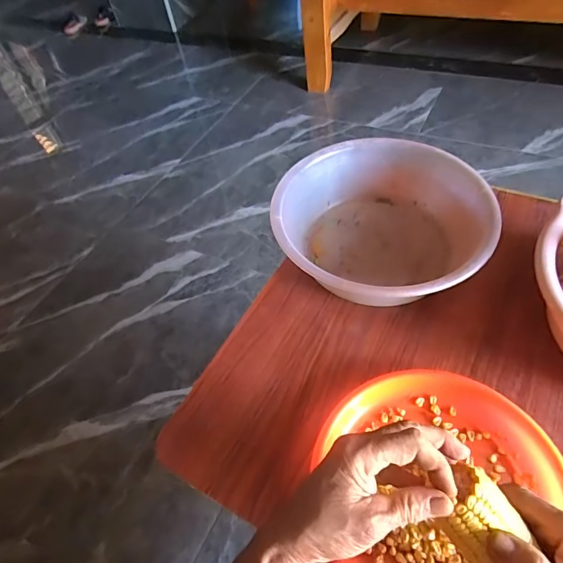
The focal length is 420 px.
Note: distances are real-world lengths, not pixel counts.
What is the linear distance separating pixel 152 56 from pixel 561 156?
1.882 meters

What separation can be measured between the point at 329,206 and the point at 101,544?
0.790 meters

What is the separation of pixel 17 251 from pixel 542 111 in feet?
6.407

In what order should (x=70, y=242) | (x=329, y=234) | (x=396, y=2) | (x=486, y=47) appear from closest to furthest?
(x=329, y=234) < (x=70, y=242) < (x=396, y=2) < (x=486, y=47)

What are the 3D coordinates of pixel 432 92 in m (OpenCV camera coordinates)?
(0.625, -0.781, 1.725)

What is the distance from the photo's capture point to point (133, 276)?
1.250 meters

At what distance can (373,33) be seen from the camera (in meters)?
2.117

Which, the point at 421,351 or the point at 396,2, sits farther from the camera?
the point at 396,2

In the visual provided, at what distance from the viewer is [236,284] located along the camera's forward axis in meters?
1.218

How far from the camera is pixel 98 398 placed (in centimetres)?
101.2

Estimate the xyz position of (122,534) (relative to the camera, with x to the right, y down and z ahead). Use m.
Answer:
(-0.319, 0.509, 0.838)

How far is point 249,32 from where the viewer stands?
7.869ft

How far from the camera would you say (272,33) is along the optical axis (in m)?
2.388

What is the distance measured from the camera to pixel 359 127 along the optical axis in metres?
1.591

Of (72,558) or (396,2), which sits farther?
(396,2)

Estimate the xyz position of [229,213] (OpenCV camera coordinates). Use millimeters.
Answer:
(-171, -224, 1364)

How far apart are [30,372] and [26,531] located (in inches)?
14.82

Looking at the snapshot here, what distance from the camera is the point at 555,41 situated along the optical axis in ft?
5.584

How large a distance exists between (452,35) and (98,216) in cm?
171.1

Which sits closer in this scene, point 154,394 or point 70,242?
point 154,394

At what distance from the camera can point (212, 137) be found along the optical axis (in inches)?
65.11

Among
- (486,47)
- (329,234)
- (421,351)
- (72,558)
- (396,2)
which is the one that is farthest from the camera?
(486,47)

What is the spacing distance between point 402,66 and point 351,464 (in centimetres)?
210.5
